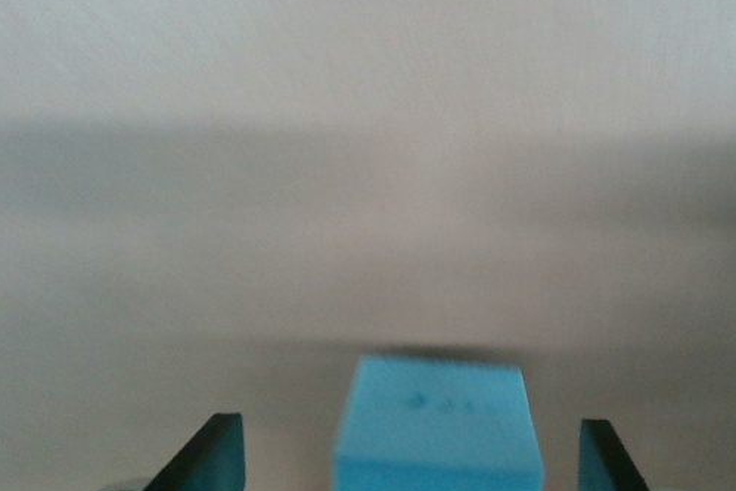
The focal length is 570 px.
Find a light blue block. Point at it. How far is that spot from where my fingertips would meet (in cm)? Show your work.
Where the fingertips would meet: pixel (412, 448), depth ≈ 16.4 cm
Light blue block: pixel (437, 468), depth ≈ 16.0 cm
Ahead = object depth - fingertip depth = 16.0 - 16.4 = -0.4 cm
Right of the fingertips ≈ 0.7 cm
Down from the fingertips ≈ 0.4 cm
Straight-line distance = √(ahead² + right² + down²) = √((-0.4)² + 0.7² + 0.4²) = 0.9 cm
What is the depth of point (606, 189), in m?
0.195
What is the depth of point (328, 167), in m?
0.193
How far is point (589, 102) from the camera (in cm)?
18.8
